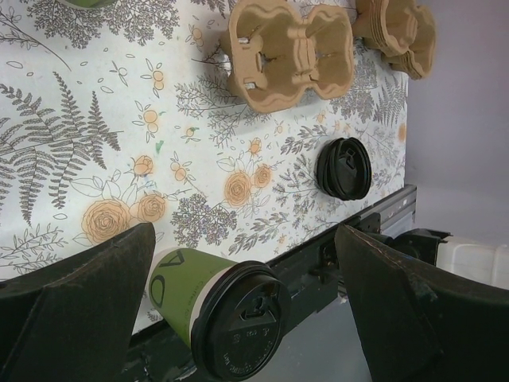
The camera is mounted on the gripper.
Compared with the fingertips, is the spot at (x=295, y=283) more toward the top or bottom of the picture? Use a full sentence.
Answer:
The spot at (x=295, y=283) is nearer the bottom of the picture than the fingertips.
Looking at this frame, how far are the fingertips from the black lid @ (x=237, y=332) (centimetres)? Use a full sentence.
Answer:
The Euclidean distance from the gripper fingertips to the black lid @ (x=237, y=332) is 10.5 centimeters.
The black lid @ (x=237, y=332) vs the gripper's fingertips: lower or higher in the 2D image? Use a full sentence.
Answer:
In the 2D image, the black lid @ (x=237, y=332) appears lower than the gripper's fingertips.
